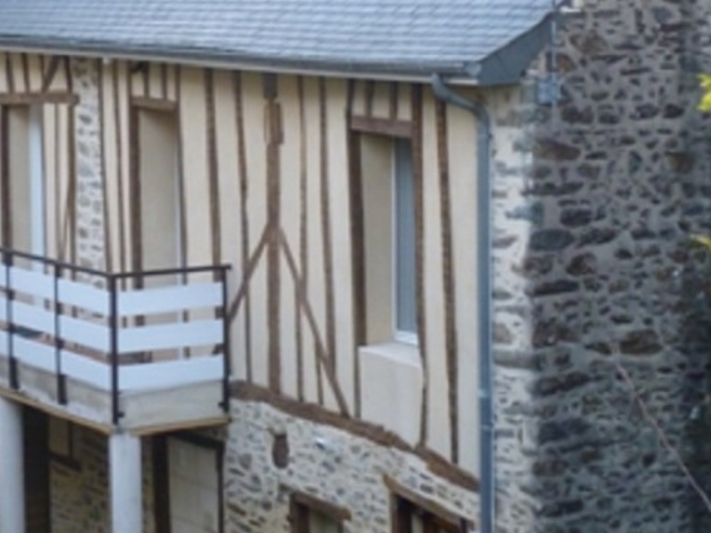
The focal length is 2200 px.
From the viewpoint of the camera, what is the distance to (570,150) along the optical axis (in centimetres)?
986

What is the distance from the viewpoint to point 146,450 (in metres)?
13.7

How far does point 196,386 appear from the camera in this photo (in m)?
12.3

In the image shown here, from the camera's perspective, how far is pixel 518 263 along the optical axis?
9826 millimetres

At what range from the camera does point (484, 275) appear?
10.0 m

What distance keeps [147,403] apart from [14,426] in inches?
60.5

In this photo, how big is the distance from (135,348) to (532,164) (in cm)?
300

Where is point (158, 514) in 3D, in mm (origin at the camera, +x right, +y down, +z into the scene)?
(-1213, 1524, 13531)

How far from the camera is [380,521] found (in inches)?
441

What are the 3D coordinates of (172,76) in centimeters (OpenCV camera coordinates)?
(-105, -109, 1258)

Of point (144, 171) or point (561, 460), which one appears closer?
point (561, 460)

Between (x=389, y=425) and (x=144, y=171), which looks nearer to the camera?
(x=389, y=425)

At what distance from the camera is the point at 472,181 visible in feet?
33.2

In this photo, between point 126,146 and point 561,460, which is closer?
point 561,460

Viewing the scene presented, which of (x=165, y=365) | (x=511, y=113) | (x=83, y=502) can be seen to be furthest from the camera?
(x=83, y=502)

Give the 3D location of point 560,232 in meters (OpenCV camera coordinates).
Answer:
(0.91, -0.15, 9.85)

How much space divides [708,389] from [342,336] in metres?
1.98

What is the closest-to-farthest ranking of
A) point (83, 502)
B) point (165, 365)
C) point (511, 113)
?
point (511, 113) → point (165, 365) → point (83, 502)

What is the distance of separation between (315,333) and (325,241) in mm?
517

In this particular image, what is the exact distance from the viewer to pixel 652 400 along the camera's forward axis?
10.2m

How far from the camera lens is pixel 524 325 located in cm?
981

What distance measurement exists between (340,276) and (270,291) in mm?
750

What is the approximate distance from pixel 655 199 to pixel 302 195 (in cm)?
213
